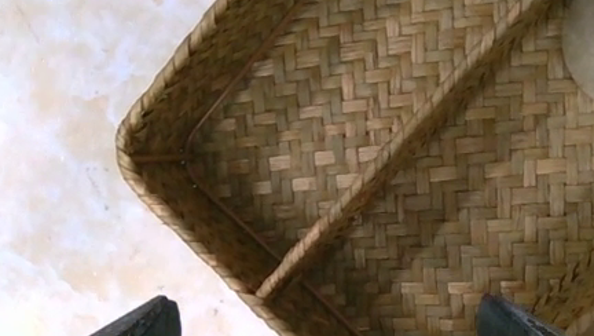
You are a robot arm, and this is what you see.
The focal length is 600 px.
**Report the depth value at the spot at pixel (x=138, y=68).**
299 millimeters

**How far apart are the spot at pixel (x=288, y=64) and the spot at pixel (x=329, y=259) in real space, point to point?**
90 millimeters

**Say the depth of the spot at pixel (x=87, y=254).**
311 millimeters

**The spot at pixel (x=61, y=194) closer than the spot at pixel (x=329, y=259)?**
no

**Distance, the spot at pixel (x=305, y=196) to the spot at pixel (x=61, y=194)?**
131 millimeters

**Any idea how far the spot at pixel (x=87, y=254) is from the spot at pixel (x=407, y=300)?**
165 millimeters

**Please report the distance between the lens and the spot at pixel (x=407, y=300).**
260 millimeters

